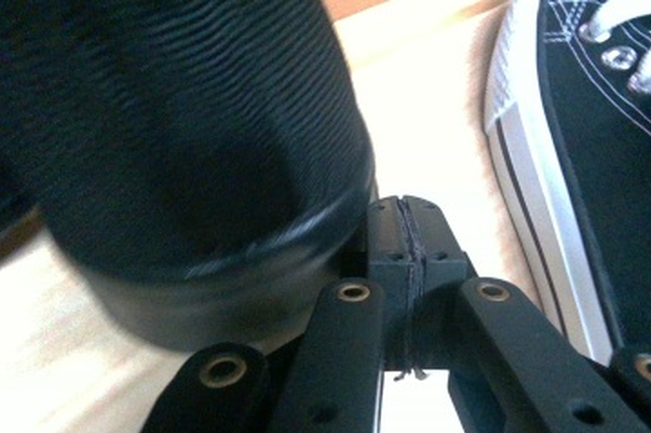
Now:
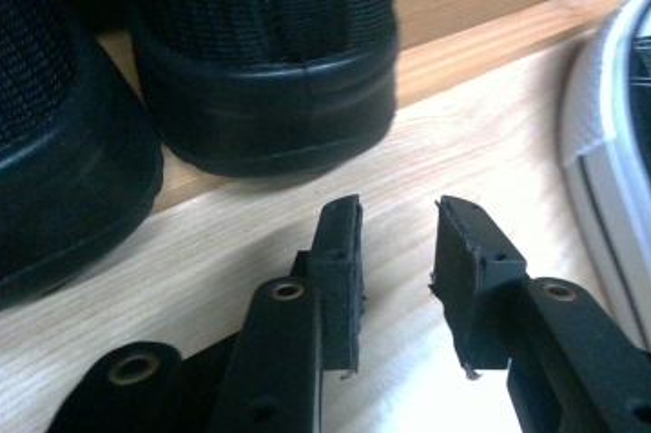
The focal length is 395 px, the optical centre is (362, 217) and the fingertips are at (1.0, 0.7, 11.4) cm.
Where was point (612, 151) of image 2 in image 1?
[521, 111]
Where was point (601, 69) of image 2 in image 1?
[514, 29]
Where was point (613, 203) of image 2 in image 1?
[525, 165]
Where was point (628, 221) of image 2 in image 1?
[538, 184]
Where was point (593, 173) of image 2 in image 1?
[508, 134]
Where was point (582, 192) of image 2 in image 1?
[501, 156]
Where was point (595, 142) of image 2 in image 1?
[507, 103]
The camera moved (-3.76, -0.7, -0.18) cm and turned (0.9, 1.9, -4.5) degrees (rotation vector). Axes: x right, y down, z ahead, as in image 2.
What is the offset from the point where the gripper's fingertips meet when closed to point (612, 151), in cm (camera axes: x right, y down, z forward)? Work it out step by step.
Same point in image 1: (521, 111)
Lens distortion: small
Without the rotation = (521, 111) rotated by (-0.9, -1.9, 4.5) degrees = (513, 131)
Parallax in x = 513 - 612 = -99 px
Pixels from centre = 513 - 362 = 151 px
Depth = (focal length * move right - pixels from centre * move ahead) / parallax = (395 * (-3.76) - 151 * (-0.18)) / (-99) = (-1485.2 - (-27.18)) / (-99) = -1458.02 / (-99) = 14.7 cm
Right of the camera = (x - centre x) * depth / focal length = (612 - 362) * 14.7 / 395 = 9.3 cm
Down from the camera = (y - centre y) * depth / focal length = (151 - 217) * 14.7 / 395 = -2.5 cm
From the fingertips = (right, down, depth) - fingertips = (9.3, -2.5, 14.7) - (1.0, 0.7, 11.4) = (8.3, -3.2, 3.3) cm
Would the fingertips close on that exact spot? no
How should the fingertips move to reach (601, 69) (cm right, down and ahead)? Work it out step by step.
Same point in image 1: (514, 29)
Lens distortion: small
Without the rotation = (514, 29) rotated by (-0.9, -1.9, 4.5) degrees = (512, 51)
Parallax in x = 512 - 601 = -89 px
Pixels from centre = 512 - 362 = 150 px
Depth = (focal length * move right - pixels from centre * move ahead) / parallax = (395 * (-3.76) - 150 * (-0.18)) / (-89) = (-1485.2 - (-27)) / (-89) = -1458.2 / (-89) = 16.4 cm
Right of the camera = (x - centre x) * depth / focal length = (601 - 362) * 16.4 / 395 = 9.9 cm
Down from the camera = (y - centre y) * depth / focal length = (69 - 217) * 16.4 / 395 = -6.1 cm
From the fingertips = (right, down, depth) - fingertips = (9.9, -6.1, 16.4) - (1.0, 0.7, 11.4) = (8.9, -6.8, 5.0) cm
Would the fingertips close on that exact spot? no
